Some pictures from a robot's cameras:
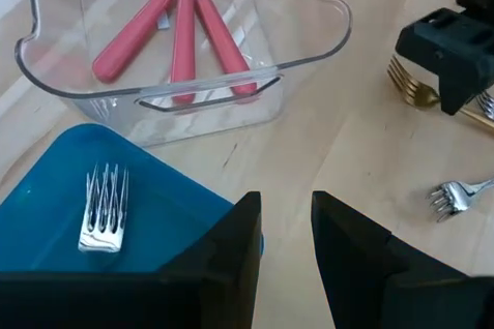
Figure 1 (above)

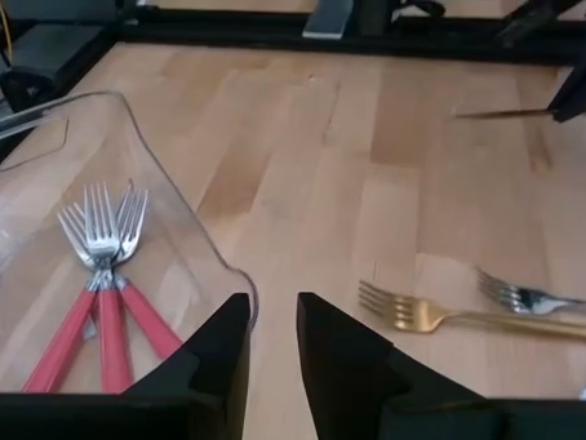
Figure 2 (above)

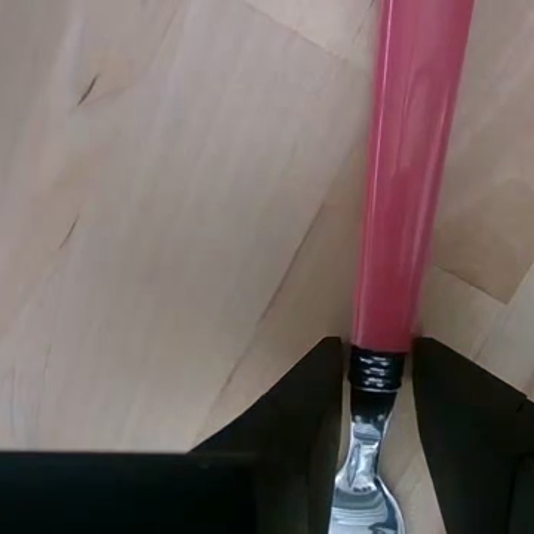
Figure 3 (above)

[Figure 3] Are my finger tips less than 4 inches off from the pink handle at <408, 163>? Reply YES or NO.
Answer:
YES.
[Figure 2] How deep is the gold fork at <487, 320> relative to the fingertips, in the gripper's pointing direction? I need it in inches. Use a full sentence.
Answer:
In the gripper's forward direction, the gap from the tips to the gold fork at <487, 320> measures 6.0 inches.
